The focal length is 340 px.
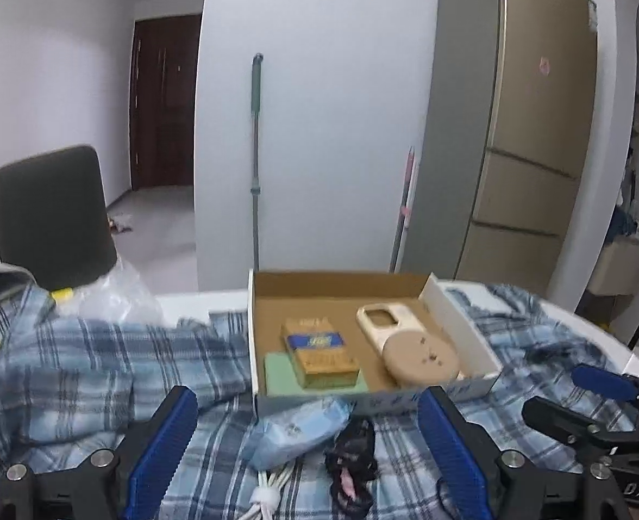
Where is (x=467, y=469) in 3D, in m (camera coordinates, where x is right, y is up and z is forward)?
(0.040, -0.054, 0.070)

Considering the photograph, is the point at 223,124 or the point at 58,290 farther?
the point at 223,124

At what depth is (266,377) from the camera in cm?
28.3

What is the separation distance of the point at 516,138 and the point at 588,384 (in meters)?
0.966

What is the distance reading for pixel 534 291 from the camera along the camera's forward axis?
1195 millimetres

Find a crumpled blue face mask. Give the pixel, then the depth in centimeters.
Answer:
(298, 431), 20.2 centimeters

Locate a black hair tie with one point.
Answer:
[352, 469]

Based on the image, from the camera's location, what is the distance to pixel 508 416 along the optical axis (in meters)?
0.271

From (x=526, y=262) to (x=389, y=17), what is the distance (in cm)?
112.5

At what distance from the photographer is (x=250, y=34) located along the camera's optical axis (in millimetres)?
1052

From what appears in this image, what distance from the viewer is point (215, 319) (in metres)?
0.361

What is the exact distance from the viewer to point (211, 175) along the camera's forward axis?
1263 millimetres

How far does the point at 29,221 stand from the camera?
641mm

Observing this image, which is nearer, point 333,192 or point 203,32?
point 203,32

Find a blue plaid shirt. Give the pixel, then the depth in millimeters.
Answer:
(102, 368), 207 millimeters

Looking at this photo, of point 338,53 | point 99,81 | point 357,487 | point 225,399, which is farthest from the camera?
point 99,81

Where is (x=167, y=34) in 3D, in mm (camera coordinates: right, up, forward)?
(-1654, 2613, 2852)

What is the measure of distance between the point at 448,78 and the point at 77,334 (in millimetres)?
1370

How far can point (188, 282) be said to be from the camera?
1863mm

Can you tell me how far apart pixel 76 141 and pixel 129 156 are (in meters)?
1.344
